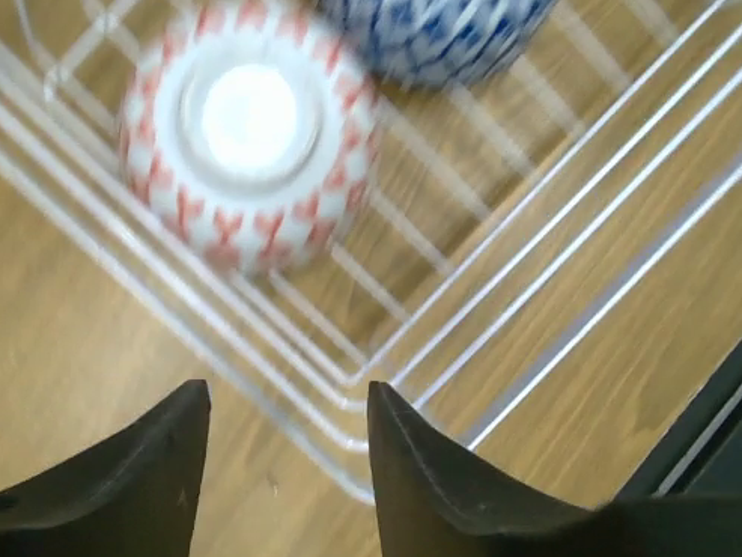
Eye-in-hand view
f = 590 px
Ignore everything else; how wide is the red-white patterned bowl at pixel [250, 131] (millimetres)? Return JSON.
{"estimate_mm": 98}
How far does the small bowl at pixel [431, 18] lie from the point of view of this shot (millimetres)? Return JSON.
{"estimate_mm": 228}
Taking depth into account, what's the distance between the red-white patterned bowl at pixel [250, 131] and the small bowl at pixel [431, 18] (millimetres)? Return JSON.
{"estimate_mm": 87}
